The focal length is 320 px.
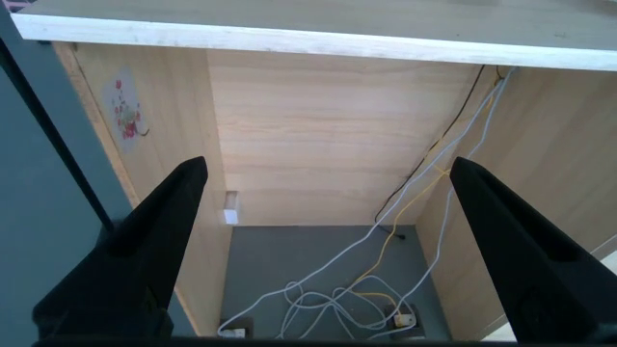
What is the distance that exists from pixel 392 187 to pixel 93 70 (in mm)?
979

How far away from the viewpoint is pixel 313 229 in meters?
1.25

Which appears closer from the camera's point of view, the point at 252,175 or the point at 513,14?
the point at 513,14

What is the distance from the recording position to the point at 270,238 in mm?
1218

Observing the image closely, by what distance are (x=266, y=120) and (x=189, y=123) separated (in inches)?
11.73

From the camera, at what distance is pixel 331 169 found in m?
1.06

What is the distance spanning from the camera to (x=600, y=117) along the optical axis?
0.61m

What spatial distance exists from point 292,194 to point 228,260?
325 mm

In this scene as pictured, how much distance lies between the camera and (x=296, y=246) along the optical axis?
47.44 inches

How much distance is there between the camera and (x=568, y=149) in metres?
0.66

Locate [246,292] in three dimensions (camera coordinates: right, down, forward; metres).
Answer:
(-0.208, 0.367, 1.089)

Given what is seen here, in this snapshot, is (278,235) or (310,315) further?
(278,235)

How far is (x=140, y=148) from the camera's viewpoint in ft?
1.37

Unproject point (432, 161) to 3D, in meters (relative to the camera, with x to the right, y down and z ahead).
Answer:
(0.396, -0.068, 1.042)

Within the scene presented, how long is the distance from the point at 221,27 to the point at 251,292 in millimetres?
979

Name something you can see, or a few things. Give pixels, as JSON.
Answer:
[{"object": "floor cables", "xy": [366, 288]}]

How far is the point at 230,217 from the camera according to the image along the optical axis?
106.2cm
